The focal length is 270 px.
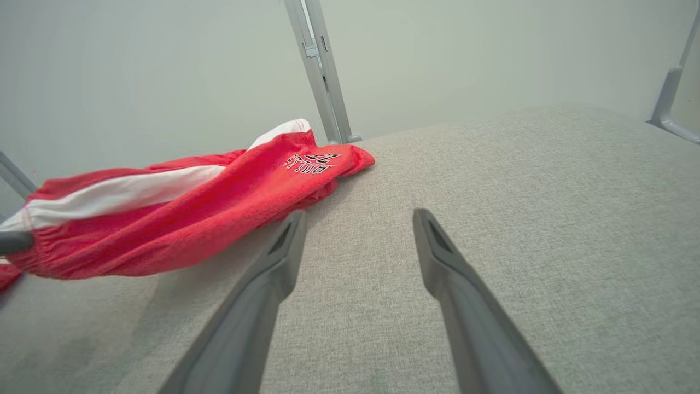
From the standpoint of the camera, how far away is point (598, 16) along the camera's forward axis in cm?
57.3

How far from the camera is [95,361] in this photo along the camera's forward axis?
0.652 feet

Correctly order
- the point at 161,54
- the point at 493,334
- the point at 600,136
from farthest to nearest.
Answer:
the point at 161,54
the point at 600,136
the point at 493,334

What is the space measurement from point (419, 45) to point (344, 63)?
0.18m

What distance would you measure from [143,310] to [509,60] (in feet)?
2.68

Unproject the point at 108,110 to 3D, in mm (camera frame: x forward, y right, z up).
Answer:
(676, -624, 223)

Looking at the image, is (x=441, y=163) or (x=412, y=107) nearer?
(x=441, y=163)

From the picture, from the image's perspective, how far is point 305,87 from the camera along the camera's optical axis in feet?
2.21

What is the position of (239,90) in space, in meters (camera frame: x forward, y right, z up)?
(0.671, -0.275, 0.266)

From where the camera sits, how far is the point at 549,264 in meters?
0.18

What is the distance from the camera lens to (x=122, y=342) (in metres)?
0.21

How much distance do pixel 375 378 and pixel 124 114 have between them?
863mm

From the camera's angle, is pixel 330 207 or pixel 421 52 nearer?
pixel 330 207

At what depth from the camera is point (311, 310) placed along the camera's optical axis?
0.19m

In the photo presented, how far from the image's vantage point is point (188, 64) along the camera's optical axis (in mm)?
632

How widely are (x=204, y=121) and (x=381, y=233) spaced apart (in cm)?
66.7

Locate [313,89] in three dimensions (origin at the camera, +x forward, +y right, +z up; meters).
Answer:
(0.677, -0.091, 0.268)

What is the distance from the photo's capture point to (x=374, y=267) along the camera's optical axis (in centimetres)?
20.9

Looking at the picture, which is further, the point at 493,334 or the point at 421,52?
the point at 421,52

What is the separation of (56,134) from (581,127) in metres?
1.15

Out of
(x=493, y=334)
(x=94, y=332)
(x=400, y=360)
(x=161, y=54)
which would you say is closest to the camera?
(x=493, y=334)

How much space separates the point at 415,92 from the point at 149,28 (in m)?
0.64

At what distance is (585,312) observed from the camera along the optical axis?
153 mm
